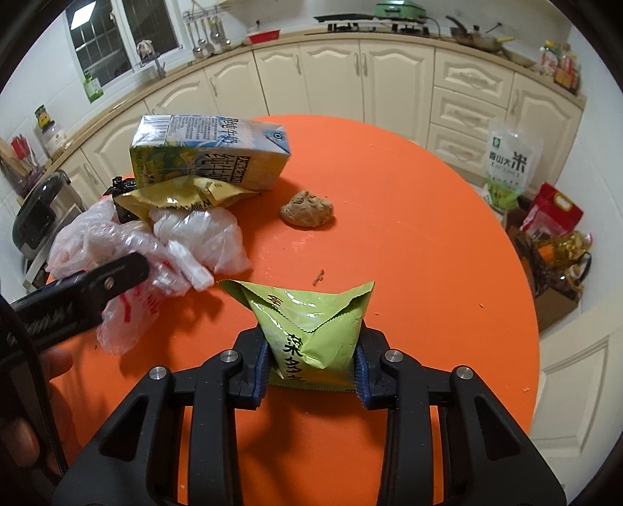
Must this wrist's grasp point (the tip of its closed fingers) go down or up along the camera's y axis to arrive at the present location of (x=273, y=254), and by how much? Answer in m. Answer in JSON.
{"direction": "up", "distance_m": 0.035}

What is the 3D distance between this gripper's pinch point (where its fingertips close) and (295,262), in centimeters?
4.5

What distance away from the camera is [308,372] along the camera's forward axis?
80 millimetres

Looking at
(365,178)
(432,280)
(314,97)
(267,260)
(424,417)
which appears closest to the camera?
(424,417)

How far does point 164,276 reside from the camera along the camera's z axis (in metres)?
0.14

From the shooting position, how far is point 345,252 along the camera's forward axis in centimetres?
16.1

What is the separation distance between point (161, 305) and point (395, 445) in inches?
6.63

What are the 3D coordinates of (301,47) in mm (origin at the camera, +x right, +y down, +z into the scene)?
(-48, -1298, 1115)

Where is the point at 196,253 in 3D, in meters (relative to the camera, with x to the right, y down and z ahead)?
(-0.072, 0.001, 0.143)

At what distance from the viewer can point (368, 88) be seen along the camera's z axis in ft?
3.74

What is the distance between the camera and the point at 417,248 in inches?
6.06

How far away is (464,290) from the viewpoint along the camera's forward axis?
129 millimetres

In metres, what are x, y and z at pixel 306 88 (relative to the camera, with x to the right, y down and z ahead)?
(-0.017, -1.113, 1.361)

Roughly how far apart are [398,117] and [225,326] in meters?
1.46

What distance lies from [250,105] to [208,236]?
6.023 ft

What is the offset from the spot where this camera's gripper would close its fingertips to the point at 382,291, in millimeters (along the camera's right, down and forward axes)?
(43, -13, 10)

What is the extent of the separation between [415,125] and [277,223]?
1364mm

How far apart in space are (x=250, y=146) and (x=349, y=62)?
4.554ft

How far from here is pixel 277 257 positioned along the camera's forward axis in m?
0.17

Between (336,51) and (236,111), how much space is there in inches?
32.60

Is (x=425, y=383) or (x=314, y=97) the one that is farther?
(x=314, y=97)

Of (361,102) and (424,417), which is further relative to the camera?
(361,102)

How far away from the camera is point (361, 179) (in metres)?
0.20

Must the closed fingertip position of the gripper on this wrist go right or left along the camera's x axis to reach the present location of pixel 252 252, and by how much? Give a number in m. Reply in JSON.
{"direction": "left", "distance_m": 0.042}

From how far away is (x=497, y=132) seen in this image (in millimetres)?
813

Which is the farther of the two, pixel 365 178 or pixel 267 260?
pixel 365 178

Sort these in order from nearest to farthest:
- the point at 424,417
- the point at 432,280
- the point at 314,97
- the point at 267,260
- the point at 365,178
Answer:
the point at 424,417
the point at 432,280
the point at 267,260
the point at 365,178
the point at 314,97
